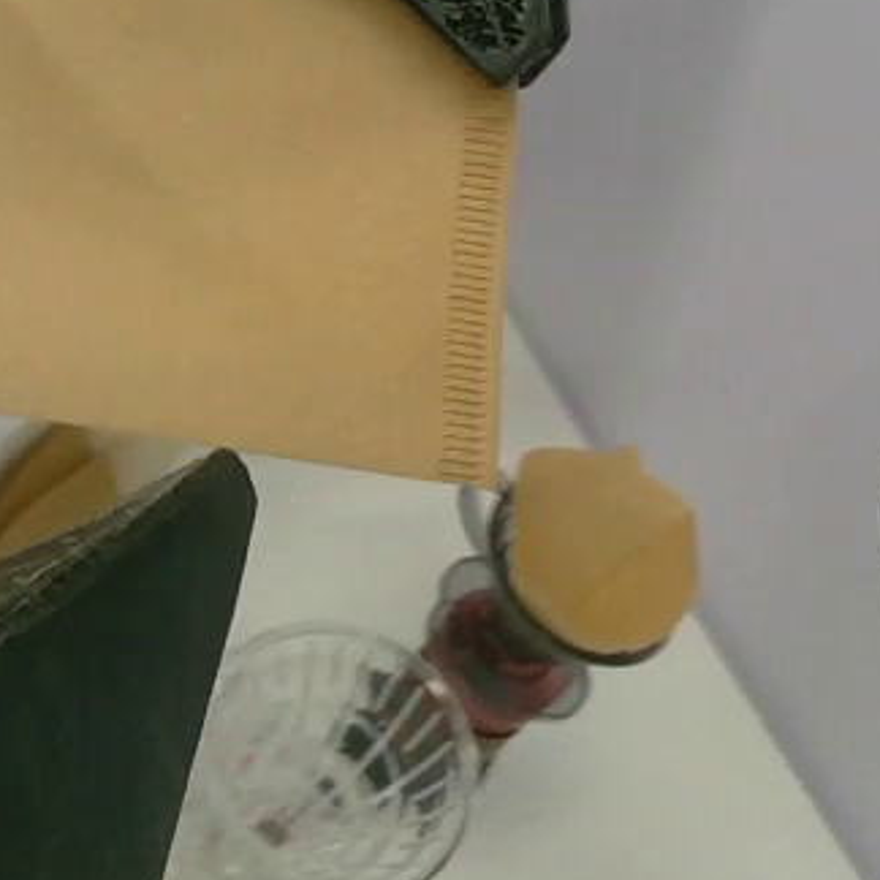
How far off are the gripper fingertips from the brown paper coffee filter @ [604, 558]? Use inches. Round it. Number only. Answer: 14
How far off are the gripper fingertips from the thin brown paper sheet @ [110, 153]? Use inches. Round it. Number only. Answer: 3
